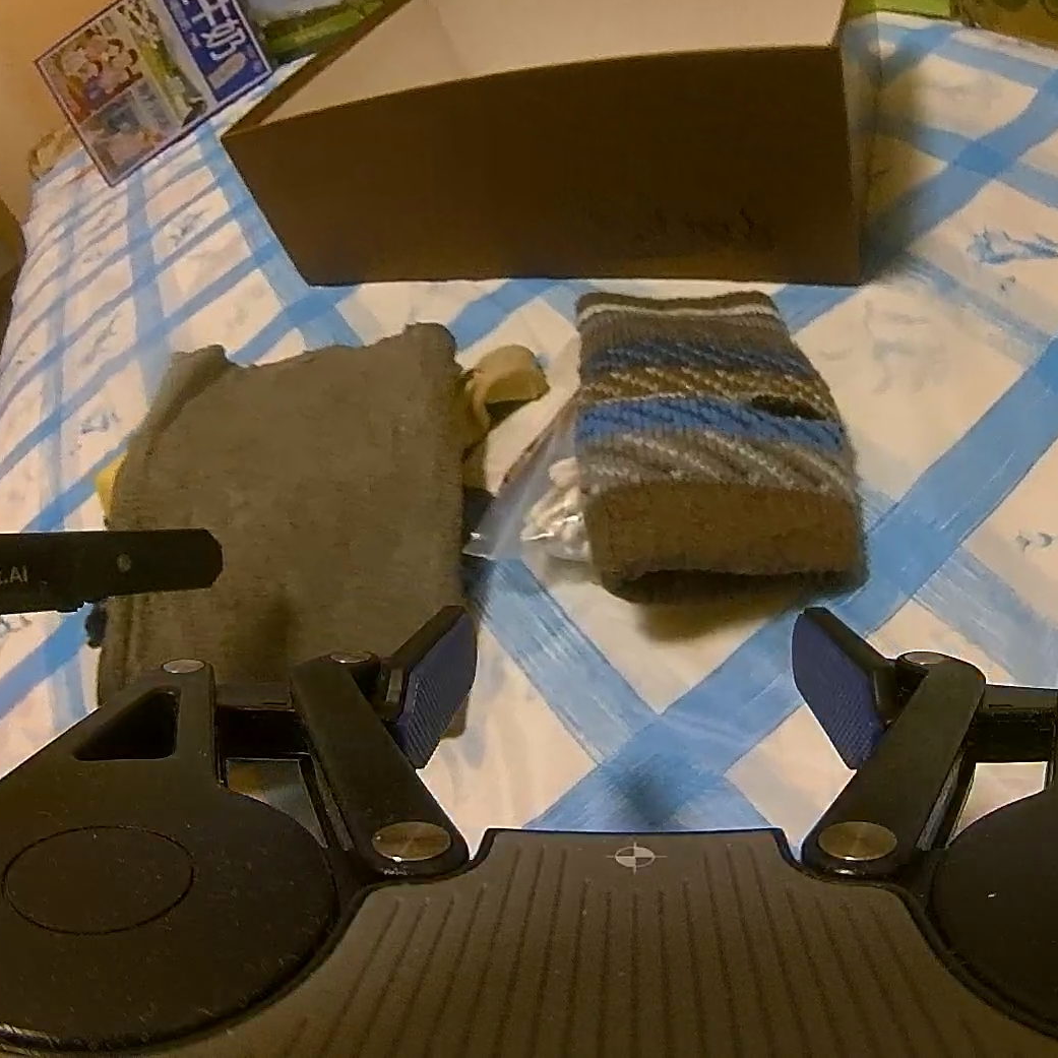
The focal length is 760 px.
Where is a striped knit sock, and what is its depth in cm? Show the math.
Position in the image: (711, 445)
Edges: (574, 442), (843, 427)
Span in pixels = sqrt((843 - 574)**2 + (442 - 427)**2) = 269 px
Real span ~ 9.3 cm
Distance from the camera = focal length * real span / span in pixels = 760 * 9.3 / 269 = 26.3 cm
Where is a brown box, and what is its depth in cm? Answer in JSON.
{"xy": [655, 101], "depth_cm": 28.5}
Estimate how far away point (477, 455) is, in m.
0.310
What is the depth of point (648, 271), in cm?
36.2
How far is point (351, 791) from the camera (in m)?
0.064
